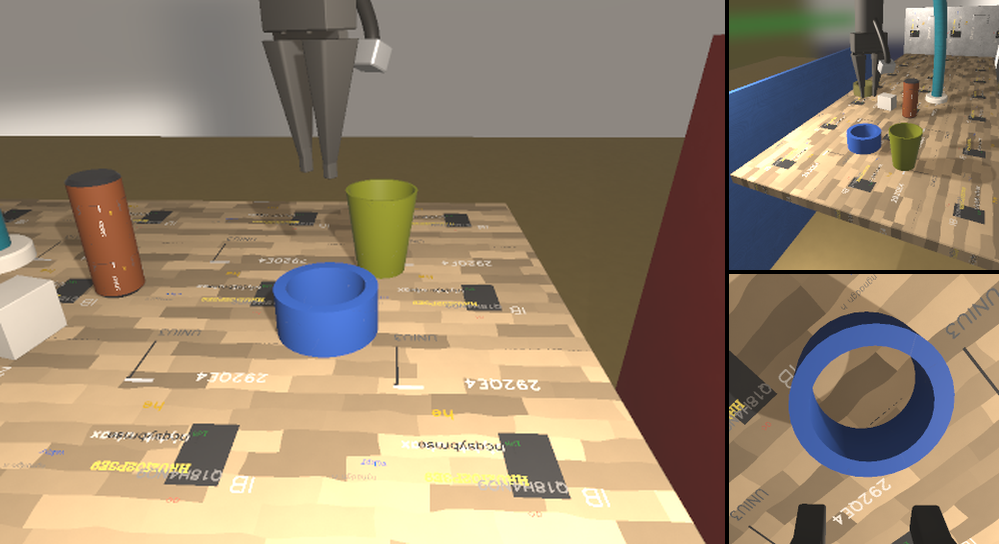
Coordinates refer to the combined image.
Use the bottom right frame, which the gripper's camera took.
Operator: How far is the roll of tape in front of your fingers, counting only the gripper's forward direction? I need it in m.
Robot: The roll of tape is 0.131 m ahead.
Operator: am I lined up on the roll of tape to within 0.03 m
(yes/no)
Robot: No.
